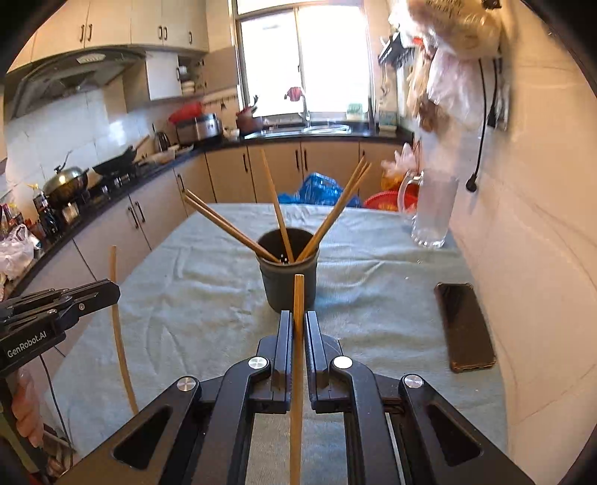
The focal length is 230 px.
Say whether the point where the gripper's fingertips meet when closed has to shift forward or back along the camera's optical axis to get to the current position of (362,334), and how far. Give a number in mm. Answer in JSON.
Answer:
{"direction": "forward", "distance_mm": 160}

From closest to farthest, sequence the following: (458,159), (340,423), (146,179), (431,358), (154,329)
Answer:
(340,423) → (431,358) → (154,329) → (458,159) → (146,179)

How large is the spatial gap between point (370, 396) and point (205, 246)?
0.489 m

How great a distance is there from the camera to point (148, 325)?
315mm

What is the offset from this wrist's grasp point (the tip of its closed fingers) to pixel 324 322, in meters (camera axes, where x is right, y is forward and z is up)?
(0.041, 0.183, -0.055)

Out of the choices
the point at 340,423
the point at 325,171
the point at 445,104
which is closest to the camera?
the point at 340,423

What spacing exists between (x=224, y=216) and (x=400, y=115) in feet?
4.840

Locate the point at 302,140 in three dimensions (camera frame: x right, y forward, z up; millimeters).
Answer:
(52, 1309, 738)

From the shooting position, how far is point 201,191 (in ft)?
5.054

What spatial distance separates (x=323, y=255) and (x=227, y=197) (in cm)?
146.3

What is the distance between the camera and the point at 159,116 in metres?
1.477

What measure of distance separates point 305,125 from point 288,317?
1895mm

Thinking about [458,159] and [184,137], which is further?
[184,137]

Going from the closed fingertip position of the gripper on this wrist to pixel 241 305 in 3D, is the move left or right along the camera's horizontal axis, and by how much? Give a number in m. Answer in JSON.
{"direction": "left", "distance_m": 0.084}

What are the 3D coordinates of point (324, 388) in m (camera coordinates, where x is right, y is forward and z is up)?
(0.010, 0.070, -0.045)

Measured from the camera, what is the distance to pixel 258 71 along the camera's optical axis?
1.548 m

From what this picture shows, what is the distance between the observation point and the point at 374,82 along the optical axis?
52.59 inches

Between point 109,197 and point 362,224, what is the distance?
1.140 metres

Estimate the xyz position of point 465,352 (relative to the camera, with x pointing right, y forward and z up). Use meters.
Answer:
(0.234, 0.228, -0.130)

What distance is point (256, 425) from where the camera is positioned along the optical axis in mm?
201

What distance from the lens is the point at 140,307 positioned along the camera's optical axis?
346 millimetres

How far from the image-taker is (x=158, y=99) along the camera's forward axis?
1.149 meters

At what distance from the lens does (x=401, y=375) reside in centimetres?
23.2

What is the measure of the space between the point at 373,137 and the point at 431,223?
1046mm

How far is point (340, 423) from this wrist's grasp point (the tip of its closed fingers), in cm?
16.5

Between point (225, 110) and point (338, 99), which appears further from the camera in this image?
point (225, 110)

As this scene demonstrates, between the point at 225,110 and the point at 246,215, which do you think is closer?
the point at 246,215
